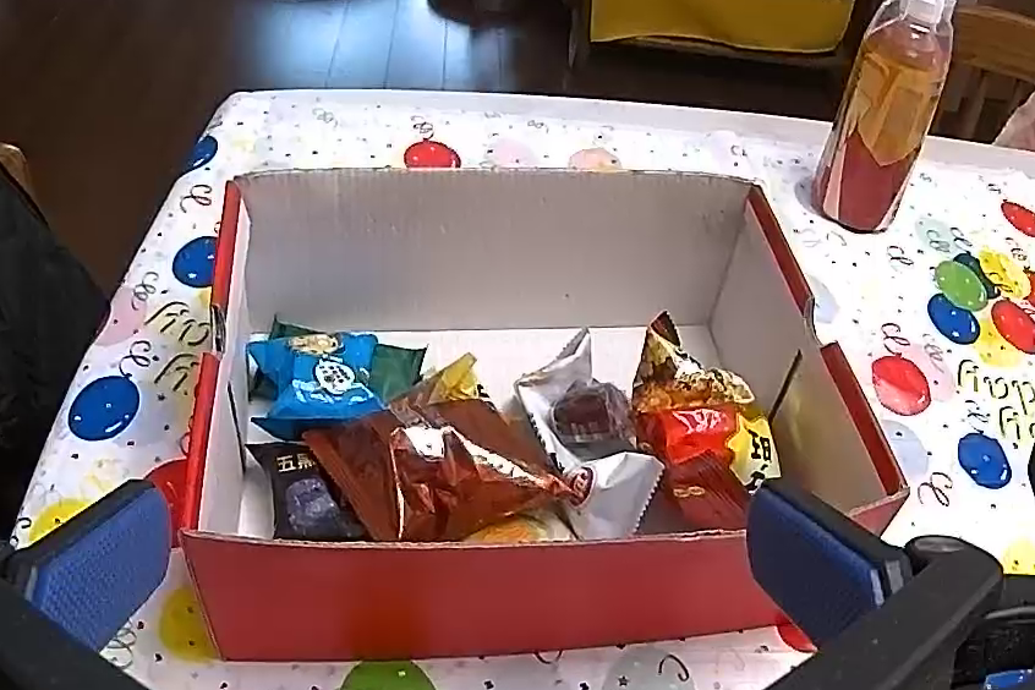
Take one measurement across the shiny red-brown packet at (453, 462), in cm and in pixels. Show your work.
Actual size ≈ 8.2 cm
Edges: (345, 497), (527, 439)
Size in pixels = √((527 − 345)² + (497 − 439)²) = 191 px
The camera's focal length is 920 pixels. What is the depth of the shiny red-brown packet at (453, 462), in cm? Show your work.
Depth = focal length × actual size / size in pixels = 920 × 8.2 / 191 = 39.5 cm
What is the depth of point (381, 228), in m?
0.472
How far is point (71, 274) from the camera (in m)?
0.675
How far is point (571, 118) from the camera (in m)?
0.708
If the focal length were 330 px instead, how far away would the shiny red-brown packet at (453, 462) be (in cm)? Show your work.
Depth = focal length × actual size / size in pixels = 330 × 8.2 / 191 = 14.2 cm
